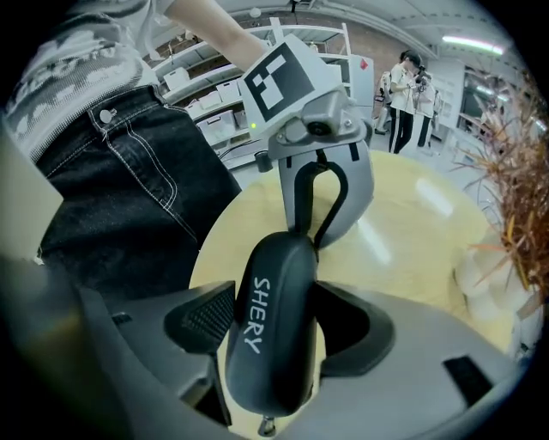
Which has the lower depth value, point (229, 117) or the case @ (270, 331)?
The case @ (270, 331) is in front.

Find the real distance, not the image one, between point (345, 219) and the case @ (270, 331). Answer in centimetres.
Straight line: 10.4cm.

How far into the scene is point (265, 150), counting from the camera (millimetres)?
Somewhere near 1696mm.

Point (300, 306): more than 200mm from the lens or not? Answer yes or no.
no

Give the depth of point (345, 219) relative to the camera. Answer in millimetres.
Roughly 107mm from the viewpoint.

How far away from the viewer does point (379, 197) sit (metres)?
The camera is 0.184m from point (379, 197).

